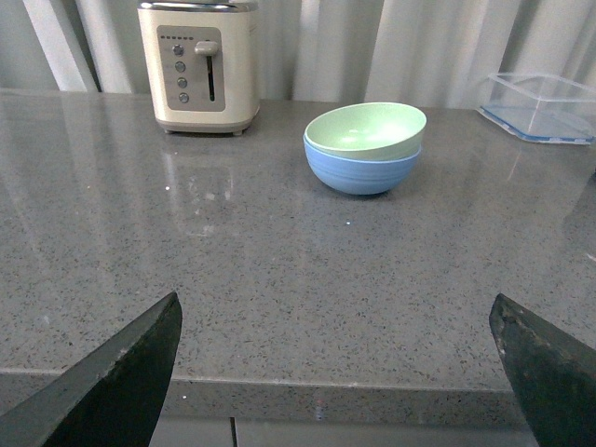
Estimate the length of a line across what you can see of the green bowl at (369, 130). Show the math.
Real size ≈ 13.1 cm
Edges: (304, 131), (423, 131)
Apparent size = 423 - 304 = 119 px
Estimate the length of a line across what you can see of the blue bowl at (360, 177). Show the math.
Real size ≈ 11.0 cm
Edges: (309, 164), (409, 172)
Apparent size = √((409 - 309)² + (172 - 164)²) = 100 px
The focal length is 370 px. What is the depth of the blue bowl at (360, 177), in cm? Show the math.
Distance = focal length · real size / apparent size = 370 · 11.0 / 100 = 40.7 cm
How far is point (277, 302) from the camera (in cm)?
27.9
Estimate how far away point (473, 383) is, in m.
0.227
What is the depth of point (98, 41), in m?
0.731
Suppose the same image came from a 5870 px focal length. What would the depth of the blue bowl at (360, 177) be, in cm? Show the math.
Distance = focal length · real size / apparent size = 5870 · 11.0 / 100 = 645.7 cm
